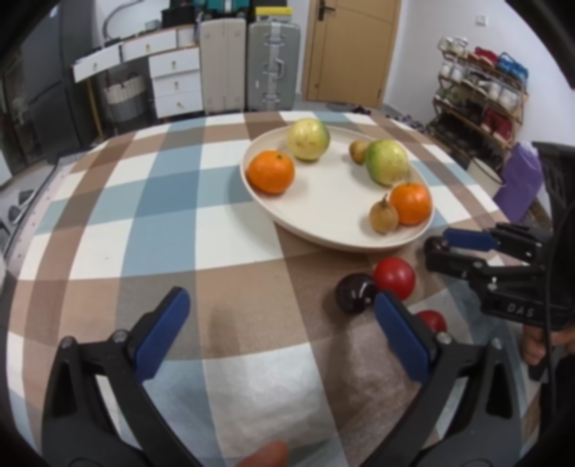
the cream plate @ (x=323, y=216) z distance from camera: 18.9 centimetres
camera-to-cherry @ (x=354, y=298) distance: 11.9 centimetres
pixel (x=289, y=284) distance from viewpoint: 14.7 centimetres
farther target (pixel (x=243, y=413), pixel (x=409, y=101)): pixel (x=409, y=101)
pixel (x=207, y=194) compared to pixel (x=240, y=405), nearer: pixel (x=240, y=405)
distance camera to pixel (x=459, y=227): 20.0 centimetres
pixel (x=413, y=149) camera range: 32.5 centimetres
